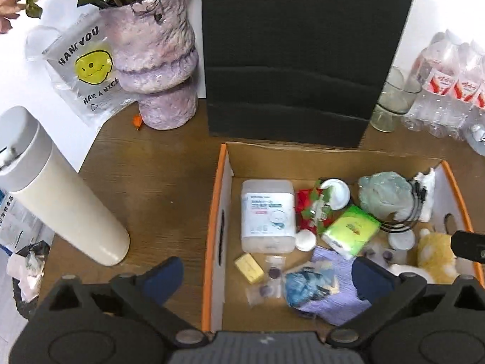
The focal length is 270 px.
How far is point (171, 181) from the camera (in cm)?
38.1
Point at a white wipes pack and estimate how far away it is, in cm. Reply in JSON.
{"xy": [268, 219], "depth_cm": 30.8}
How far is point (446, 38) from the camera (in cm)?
31.5
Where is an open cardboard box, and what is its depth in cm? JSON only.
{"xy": [218, 226], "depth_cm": 27.9}
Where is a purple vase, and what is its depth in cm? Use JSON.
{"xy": [156, 59], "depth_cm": 30.4}
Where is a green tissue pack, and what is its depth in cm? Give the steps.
Pixel: (351, 231)
Endpoints: (336, 219), (366, 245)
Apparent size = √((366 - 336)² + (245 - 219)²) = 40 px
True size ≈ 5.0 cm
Depth = focal length · true size / apparent size = 270 · 5.0 / 40 = 33.8 cm
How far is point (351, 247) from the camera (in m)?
0.311
